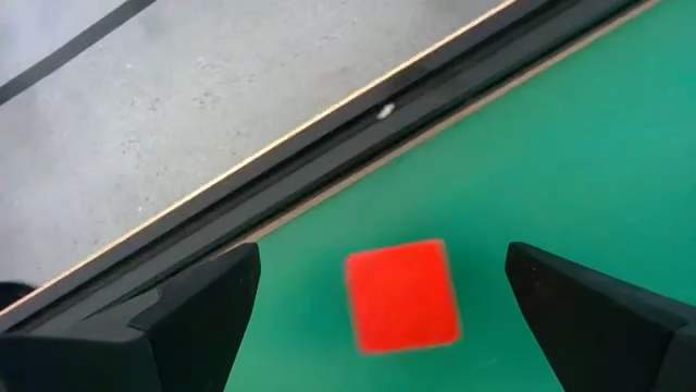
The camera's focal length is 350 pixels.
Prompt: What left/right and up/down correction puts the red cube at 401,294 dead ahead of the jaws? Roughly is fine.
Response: Right 5 mm and down 7 mm.

